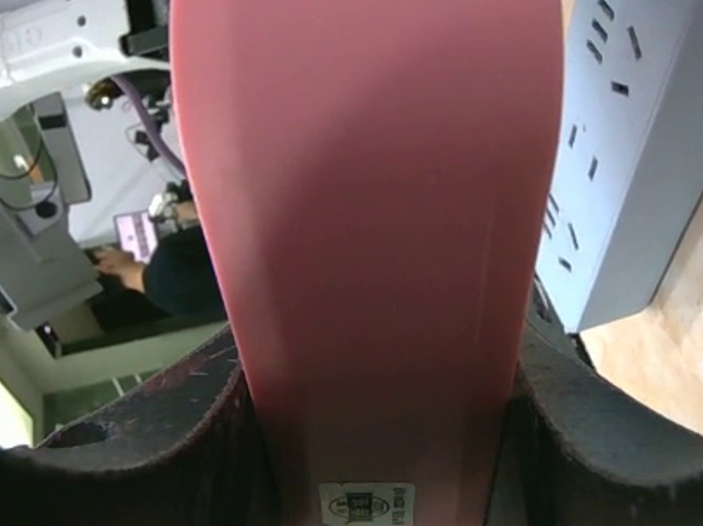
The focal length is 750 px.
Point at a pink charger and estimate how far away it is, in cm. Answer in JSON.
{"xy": [365, 18], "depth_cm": 5.5}
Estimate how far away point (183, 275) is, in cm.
295.0
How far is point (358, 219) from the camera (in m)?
0.062
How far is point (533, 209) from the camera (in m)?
0.064
